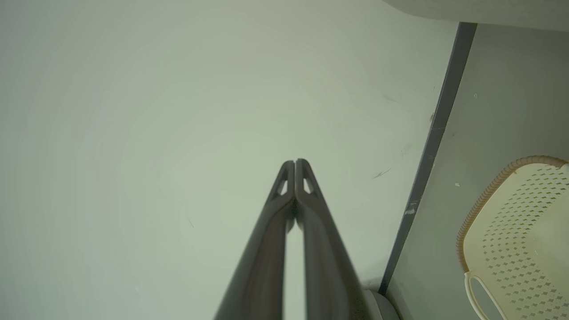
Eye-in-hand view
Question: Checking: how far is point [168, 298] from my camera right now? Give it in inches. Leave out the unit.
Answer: 30.7

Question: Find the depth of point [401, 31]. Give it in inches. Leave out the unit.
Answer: 18.9

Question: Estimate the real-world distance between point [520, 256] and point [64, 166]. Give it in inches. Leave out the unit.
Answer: 40.3

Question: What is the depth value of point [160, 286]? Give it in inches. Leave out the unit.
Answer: 29.6

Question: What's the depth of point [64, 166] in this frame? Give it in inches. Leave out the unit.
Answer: 20.9

